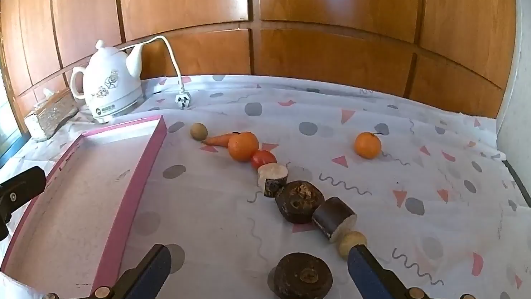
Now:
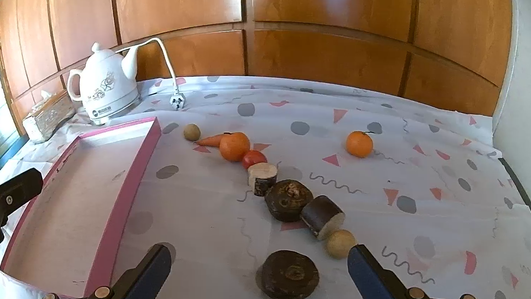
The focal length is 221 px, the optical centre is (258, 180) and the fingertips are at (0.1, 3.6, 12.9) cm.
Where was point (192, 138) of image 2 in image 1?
[199, 137]
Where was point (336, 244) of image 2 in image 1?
[348, 246]
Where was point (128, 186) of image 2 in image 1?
[133, 186]
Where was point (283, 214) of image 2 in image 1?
[294, 216]
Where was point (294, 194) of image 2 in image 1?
[306, 195]
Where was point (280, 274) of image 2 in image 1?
[294, 276]
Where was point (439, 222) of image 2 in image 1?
[446, 224]
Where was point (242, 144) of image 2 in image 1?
[251, 144]
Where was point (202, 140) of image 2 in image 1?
[210, 140]
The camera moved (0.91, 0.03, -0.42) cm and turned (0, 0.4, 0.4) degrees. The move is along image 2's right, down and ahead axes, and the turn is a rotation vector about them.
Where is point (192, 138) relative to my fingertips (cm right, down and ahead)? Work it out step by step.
In image 1: (199, 137)
Lens distortion: small
With the camera's turn undone = (199, 137) rotated by (0, -0.4, -0.4) degrees = (197, 137)
Disparity in x = 197 - 192 = 5 px, too small to triangulate
Depth by eye ≈ 31.6 cm
Right of the camera ≈ -9.9 cm
Down from the camera ≈ -6.2 cm
From the fingertips = (right, down, depth) - fingertips = (-9.9, -6.2, 31.6) - (0.1, 3.6, 12.9) = (-10.0, -9.8, 18.7) cm
Would closing now pinch that exact spot? no
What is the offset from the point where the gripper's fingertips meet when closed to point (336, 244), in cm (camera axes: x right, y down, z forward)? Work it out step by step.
In image 1: (348, 246)
Lens distortion: too large to triangulate
Depth by eye ≈ 17.5 cm
Right of the camera ≈ 6.6 cm
Down from the camera ≈ 5.5 cm
From the fingertips = (right, down, depth) - fingertips = (6.6, 5.5, 17.5) - (0.1, 3.6, 12.9) = (6.5, 1.9, 4.6) cm
Would closing now pinch that exact spot? no
